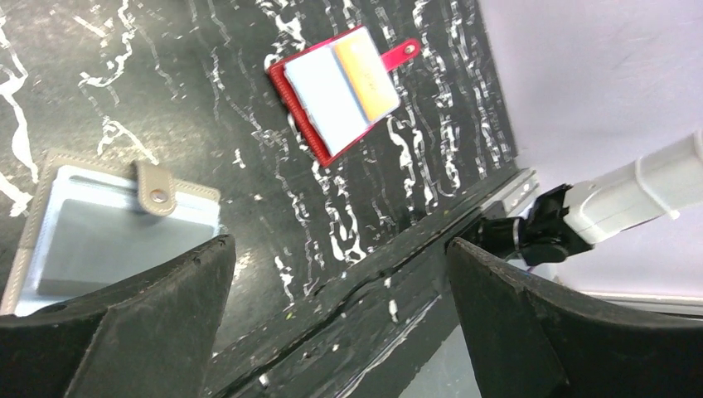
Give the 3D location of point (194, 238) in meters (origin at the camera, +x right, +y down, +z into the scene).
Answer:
(-0.100, 0.024, 0.238)

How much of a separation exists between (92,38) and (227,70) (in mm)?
93

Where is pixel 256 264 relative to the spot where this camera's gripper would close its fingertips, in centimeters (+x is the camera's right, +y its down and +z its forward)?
(-6.9, 3.2, 14.1)

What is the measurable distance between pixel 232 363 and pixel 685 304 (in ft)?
2.602

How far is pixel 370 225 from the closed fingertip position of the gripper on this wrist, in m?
0.242

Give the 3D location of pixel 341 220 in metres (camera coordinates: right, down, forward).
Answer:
(-0.003, 0.018, 0.361)

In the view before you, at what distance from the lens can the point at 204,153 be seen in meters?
0.272

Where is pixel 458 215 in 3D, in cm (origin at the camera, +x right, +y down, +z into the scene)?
(16.8, 2.0, 52.8)

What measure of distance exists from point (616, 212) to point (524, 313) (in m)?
0.391

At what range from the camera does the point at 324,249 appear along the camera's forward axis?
0.341 m

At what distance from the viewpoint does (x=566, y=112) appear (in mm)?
662

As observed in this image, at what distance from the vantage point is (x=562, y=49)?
63.4 cm

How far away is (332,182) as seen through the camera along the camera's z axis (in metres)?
0.358

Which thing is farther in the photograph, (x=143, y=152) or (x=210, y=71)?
(x=210, y=71)

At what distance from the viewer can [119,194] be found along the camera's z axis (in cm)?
21.1

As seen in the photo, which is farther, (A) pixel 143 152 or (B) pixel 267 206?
(B) pixel 267 206

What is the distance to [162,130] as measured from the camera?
25.2 cm

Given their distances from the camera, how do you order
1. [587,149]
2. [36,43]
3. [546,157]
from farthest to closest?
[546,157], [587,149], [36,43]

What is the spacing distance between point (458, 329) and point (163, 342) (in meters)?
0.457

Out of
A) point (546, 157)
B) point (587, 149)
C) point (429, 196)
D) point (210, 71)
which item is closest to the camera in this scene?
point (210, 71)

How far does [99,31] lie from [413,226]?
1.161 feet

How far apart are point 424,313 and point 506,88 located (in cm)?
50.8

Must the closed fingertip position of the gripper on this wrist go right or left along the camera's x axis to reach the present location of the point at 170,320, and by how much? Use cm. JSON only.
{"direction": "left", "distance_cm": 4.4}

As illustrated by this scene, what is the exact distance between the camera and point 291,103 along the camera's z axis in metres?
0.326

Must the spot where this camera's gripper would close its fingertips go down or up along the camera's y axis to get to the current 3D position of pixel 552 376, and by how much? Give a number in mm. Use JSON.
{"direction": "down", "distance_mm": 19}

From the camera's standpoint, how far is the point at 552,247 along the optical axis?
440 millimetres
